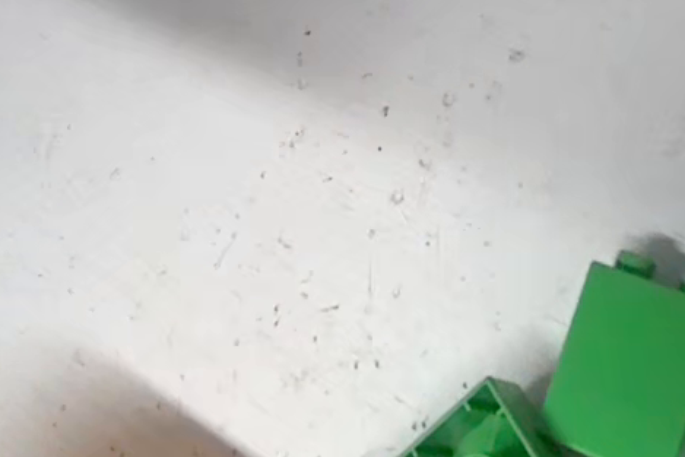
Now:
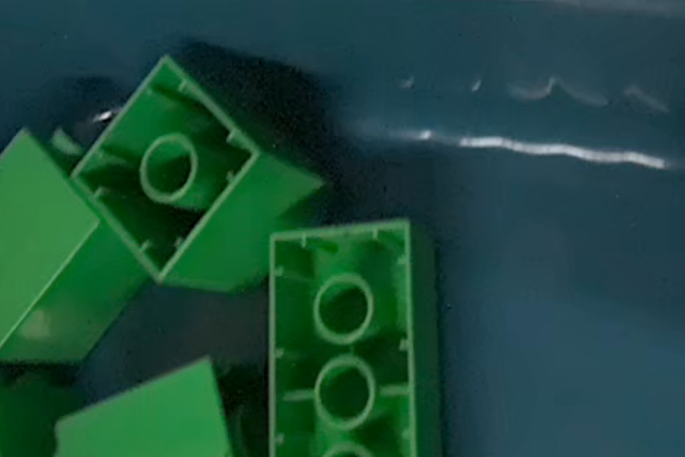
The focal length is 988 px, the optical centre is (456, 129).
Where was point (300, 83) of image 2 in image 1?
out of view
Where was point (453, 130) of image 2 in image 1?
out of view
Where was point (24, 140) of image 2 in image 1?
out of view
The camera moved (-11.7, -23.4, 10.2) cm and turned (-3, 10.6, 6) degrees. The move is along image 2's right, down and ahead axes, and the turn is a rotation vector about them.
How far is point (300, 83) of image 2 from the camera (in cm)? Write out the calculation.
Same point in image 1: out of view, so can't triangulate
Depth ≈ 22.2 cm
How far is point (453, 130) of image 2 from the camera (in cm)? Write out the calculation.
Same point in image 1: out of view, so can't triangulate
Depth ≈ 22.6 cm
